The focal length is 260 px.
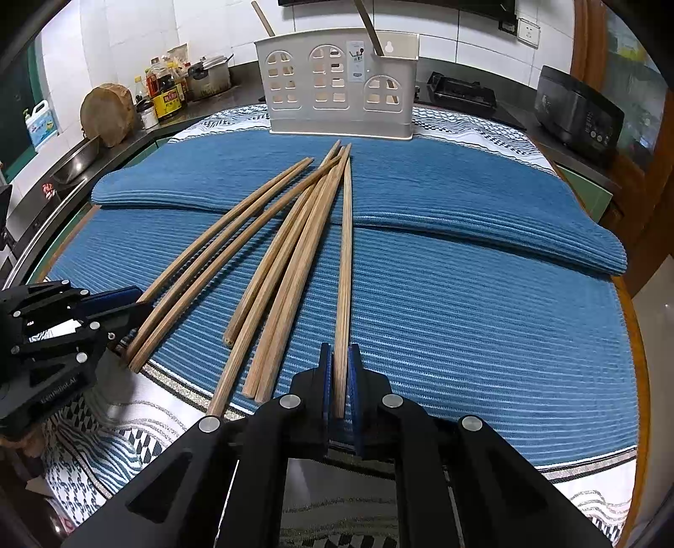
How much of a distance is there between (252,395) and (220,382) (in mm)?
19

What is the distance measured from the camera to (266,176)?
226 mm

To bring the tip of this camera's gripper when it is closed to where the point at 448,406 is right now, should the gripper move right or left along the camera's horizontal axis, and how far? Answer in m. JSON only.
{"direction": "right", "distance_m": 0.054}

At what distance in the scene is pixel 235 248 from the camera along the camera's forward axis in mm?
172

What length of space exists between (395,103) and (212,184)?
0.713 ft

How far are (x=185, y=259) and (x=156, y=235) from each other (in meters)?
0.076

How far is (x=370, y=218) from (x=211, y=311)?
0.411 ft

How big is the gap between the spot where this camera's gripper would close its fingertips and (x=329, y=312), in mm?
27

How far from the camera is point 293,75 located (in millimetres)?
226

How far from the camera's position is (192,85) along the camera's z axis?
28.40 inches

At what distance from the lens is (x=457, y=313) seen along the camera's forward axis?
13.9 cm

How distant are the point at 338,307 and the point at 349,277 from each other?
0.022 metres

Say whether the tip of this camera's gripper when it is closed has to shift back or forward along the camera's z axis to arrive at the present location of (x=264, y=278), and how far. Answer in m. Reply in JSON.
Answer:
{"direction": "forward", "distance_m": 0.023}

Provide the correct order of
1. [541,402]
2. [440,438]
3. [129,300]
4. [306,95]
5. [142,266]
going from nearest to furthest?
[440,438]
[541,402]
[129,300]
[142,266]
[306,95]

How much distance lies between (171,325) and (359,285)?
0.123m

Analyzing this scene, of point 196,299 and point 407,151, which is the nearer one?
point 196,299

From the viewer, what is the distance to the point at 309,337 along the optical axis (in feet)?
0.446

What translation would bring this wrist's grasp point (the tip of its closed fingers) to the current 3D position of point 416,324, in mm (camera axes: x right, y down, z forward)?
(43, -16, 7)

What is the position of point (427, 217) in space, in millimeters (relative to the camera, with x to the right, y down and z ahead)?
(65, -49, 171)

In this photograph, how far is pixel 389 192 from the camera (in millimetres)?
195

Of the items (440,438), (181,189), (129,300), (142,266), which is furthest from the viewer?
(181,189)

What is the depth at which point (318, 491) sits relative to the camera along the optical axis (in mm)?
89

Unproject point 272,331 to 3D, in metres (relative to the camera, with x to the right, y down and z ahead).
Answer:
(-0.034, 0.024, 0.134)

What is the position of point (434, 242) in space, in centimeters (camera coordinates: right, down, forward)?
(7.0, -3.2, 17.3)

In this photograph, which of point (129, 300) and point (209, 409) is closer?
point (209, 409)

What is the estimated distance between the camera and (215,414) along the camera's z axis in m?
0.107

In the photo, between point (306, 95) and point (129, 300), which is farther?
point (306, 95)
